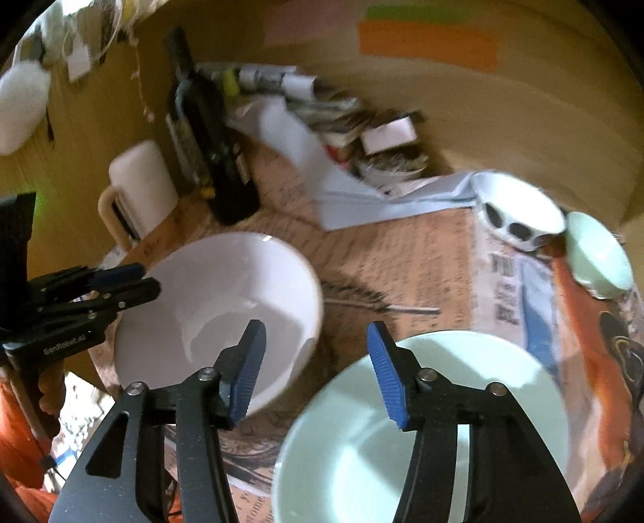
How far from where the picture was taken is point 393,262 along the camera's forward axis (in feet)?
0.80

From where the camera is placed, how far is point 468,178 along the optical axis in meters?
0.28

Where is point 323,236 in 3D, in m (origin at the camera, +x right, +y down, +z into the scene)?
(0.010, -0.034, 0.282)

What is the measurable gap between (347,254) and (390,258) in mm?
45

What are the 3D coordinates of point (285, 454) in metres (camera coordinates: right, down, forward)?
(-0.016, 0.100, 0.105)

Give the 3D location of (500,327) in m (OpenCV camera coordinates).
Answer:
(0.166, 0.054, 0.171)

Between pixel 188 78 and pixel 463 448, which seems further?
pixel 188 78

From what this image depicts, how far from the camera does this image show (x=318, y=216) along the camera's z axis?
28.8cm

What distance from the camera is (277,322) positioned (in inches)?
7.65

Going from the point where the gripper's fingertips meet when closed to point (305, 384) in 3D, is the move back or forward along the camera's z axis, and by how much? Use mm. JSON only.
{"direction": "forward", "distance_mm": 35}

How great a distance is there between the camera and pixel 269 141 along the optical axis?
0.29 metres

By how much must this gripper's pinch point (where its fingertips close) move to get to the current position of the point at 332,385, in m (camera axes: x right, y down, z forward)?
(0.009, 0.031, 0.001)

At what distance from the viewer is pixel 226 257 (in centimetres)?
20.7

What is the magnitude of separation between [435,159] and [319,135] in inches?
7.63

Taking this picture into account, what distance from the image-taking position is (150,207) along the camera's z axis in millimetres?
279

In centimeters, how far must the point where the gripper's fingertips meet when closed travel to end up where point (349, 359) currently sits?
6.4

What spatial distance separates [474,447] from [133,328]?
0.744 ft

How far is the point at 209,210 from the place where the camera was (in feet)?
1.18

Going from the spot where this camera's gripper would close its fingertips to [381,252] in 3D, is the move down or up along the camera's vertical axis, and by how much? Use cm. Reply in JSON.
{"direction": "up", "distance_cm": 5.1}

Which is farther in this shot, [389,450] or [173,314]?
[173,314]

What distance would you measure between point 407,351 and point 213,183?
0.29 metres

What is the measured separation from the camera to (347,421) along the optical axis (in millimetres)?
126

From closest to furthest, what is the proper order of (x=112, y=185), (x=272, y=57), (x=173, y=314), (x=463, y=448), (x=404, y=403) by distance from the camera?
(x=404, y=403)
(x=463, y=448)
(x=173, y=314)
(x=112, y=185)
(x=272, y=57)

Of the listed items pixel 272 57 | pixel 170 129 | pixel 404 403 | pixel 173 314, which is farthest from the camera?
pixel 272 57

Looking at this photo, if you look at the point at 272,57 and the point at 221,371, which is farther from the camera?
the point at 272,57

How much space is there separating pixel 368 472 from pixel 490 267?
0.23m

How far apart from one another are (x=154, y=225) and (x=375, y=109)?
1.246 ft
